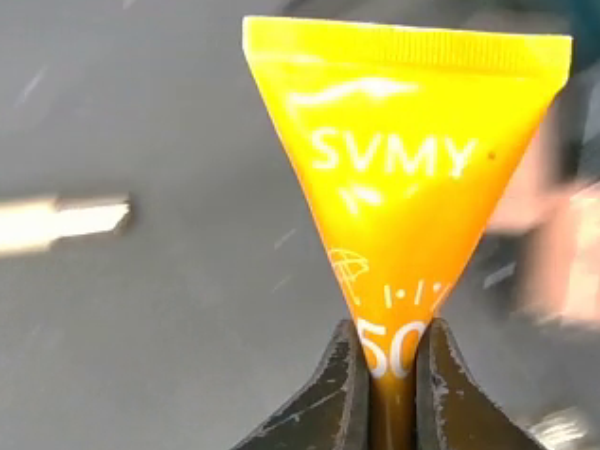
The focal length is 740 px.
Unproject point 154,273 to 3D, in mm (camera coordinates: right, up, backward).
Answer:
(-65, -22, -351)

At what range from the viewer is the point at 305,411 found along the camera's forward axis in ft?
0.318

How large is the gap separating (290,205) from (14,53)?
0.449 ft

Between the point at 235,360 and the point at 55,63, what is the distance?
155 millimetres

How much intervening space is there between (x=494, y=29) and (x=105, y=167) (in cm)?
19.6

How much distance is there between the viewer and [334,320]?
0.356m

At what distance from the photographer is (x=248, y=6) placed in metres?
0.353

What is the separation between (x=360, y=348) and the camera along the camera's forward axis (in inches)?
4.82

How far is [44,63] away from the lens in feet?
1.143

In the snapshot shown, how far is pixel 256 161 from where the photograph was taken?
35.4 centimetres

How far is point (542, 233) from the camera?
10.23 inches

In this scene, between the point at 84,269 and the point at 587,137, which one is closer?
the point at 587,137

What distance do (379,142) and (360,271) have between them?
0.072 ft

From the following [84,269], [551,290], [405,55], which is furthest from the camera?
[84,269]

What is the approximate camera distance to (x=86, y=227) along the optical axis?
0.337 m

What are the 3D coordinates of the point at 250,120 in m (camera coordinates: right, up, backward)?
(-0.022, 0.049, -0.354)

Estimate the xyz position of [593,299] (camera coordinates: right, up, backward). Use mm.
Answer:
(103, -26, -249)

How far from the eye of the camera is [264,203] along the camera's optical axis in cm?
35.4

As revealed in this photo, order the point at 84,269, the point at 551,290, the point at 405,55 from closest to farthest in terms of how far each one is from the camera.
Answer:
1. the point at 405,55
2. the point at 551,290
3. the point at 84,269

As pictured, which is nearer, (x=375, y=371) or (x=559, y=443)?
(x=375, y=371)

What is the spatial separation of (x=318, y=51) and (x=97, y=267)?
0.269 m

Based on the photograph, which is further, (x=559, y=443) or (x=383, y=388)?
(x=559, y=443)
